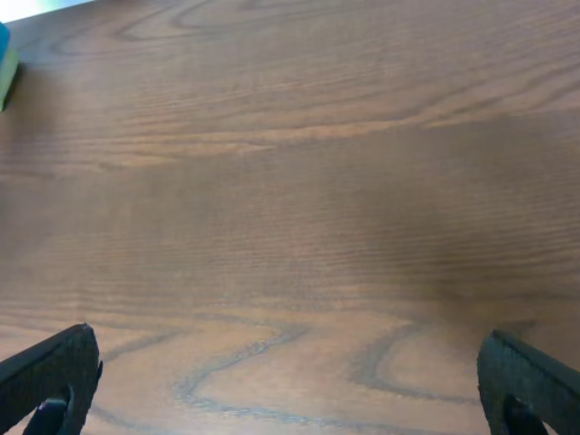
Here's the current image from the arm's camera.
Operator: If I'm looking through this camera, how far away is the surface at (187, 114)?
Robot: Approx. 0.444 m.
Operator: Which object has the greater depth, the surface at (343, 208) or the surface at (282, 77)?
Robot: The surface at (282, 77).
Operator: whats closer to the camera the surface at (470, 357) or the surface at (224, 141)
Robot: The surface at (470, 357).
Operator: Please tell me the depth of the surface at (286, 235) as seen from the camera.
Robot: Approx. 0.344 m.
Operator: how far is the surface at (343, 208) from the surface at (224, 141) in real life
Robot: Approx. 0.152 m.
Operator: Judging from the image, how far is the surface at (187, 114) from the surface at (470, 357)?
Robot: Approx. 0.366 m.
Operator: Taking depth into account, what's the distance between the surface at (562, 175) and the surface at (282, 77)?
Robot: Approx. 0.286 m.
